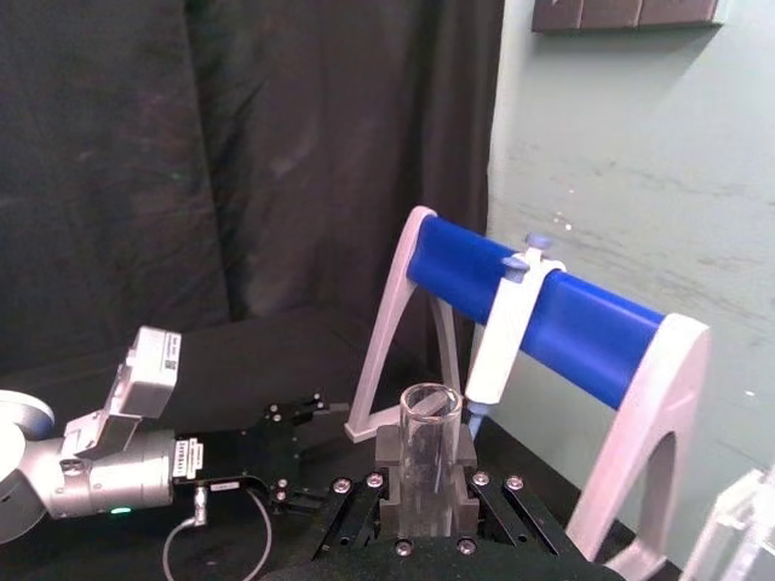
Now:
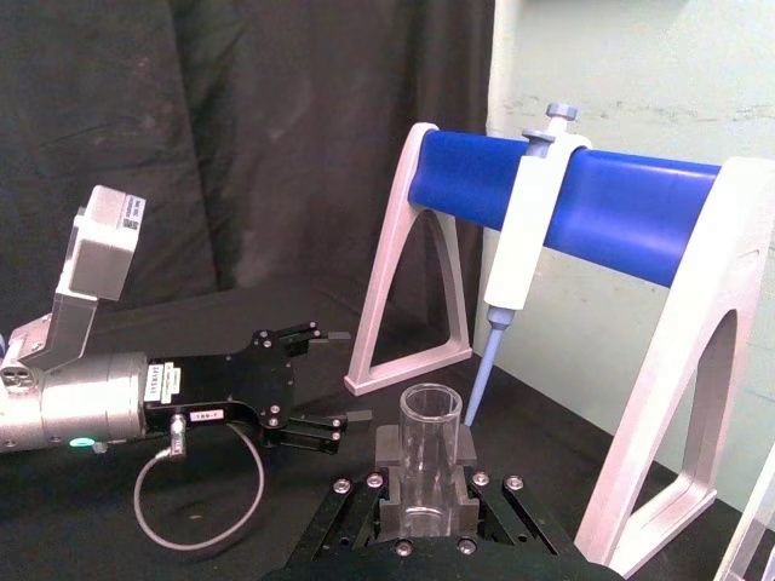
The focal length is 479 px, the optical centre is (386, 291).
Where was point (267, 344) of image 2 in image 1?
[276, 418]
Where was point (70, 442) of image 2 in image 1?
[112, 511]
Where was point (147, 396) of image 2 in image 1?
[175, 472]
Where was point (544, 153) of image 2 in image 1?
[520, 279]
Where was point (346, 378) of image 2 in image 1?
[346, 425]
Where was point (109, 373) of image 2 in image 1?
[144, 455]
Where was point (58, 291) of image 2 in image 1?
[111, 411]
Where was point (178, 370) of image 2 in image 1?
[201, 446]
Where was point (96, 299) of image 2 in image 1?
[140, 417]
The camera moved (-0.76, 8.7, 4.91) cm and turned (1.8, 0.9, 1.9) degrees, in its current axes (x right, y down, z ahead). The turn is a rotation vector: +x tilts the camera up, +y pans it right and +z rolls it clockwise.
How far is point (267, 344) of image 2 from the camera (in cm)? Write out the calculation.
In image 1: (276, 418)
Lens distortion: small
Without the rotation = (276, 418) rotated by (-1.8, -0.9, -1.9) degrees = (272, 439)
Disparity in y = 439 − 344 = 95 px
Pixels from centre = 439 − 291 = 148 px
Depth = (focal length × move down − pixels from centre × move ahead) / disparity = (479 × 8.7 − 148 × 4.91) / 95 = (4167.3 − 726.68) / 95 = 3440.62 / 95 = 36.2 cm
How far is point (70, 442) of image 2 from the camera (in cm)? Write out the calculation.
In image 1: (112, 511)
Lens distortion: small
Without the rotation = (112, 511) rotated by (-1.8, -0.9, -1.9) degrees = (105, 541)
Disparity in y = 541 − 442 = 99 px
Pixels from centre = 541 − 291 = 250 px
Depth = (focal length × move down − pixels from centre × move ahead) / disparity = (479 × 8.7 − 250 × 4.91) / 99 = (4167.3 − 1227.5) / 99 = 2939.8 / 99 = 29.7 cm
